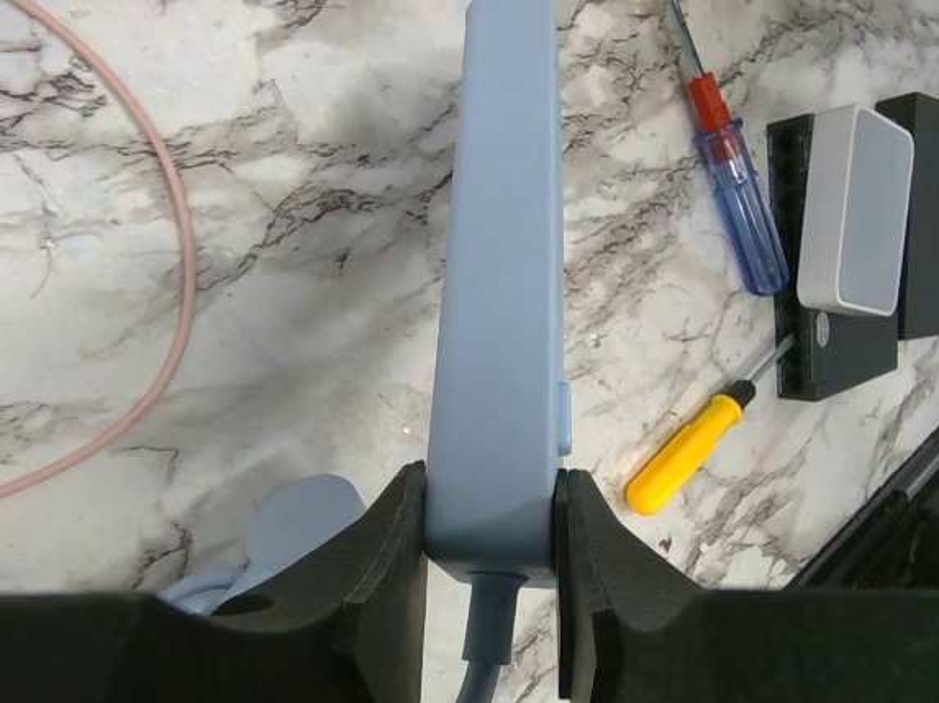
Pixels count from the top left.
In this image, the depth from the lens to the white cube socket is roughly 33cm.
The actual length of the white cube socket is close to 11cm.
